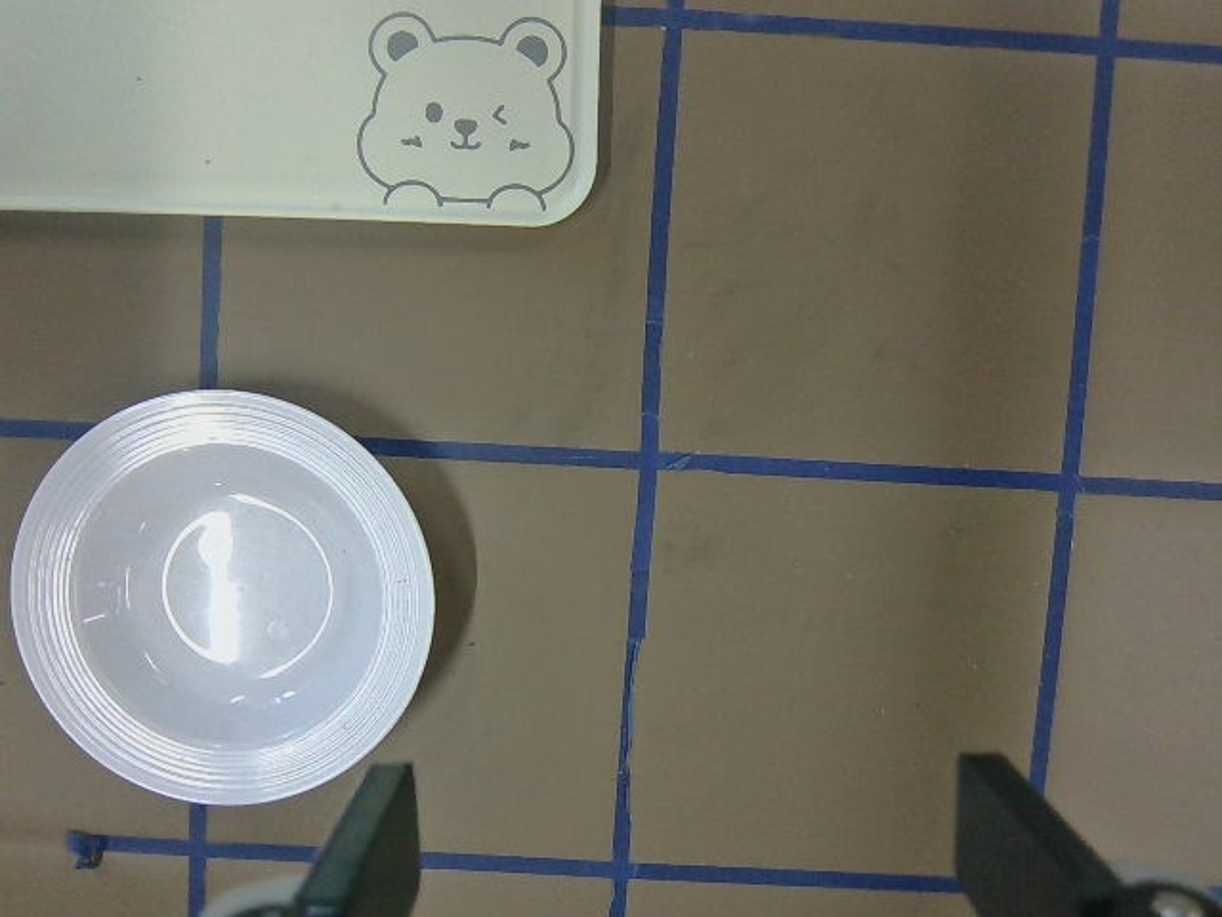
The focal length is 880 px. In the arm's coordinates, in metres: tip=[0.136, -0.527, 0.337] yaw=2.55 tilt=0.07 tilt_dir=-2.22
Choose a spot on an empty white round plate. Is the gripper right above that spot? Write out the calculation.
Empty white round plate: at (220, 619)
Where the gripper would land: (637, 549)
Offset right in the image ≈ -0.234 m
Offset up in the image ≈ -0.036 m
Image right, in the arm's axes = (cos(yaw), sin(yaw)) = (cos(2.55), sin(2.55)) = (-0.830, 0.558)
Image up, in the arm's axes = (-sin(yaw), cos(yaw)) = (-0.558, -0.830)
Move = offset right × image right + offset up × image up = -0.234 × (-0.830, 0.558) + (-0.036) × (-0.558, -0.830) = (0.214, -0.101) m
Goal = tip + move = (0.136, -0.527) + (0.214, -0.101) = (0.350, -0.628) m
Length of the move = √(0.214² + (-0.101)²) = 0.237 m
Lined up (within 0.02 m)? 0.237 ≥ 0.02, so no
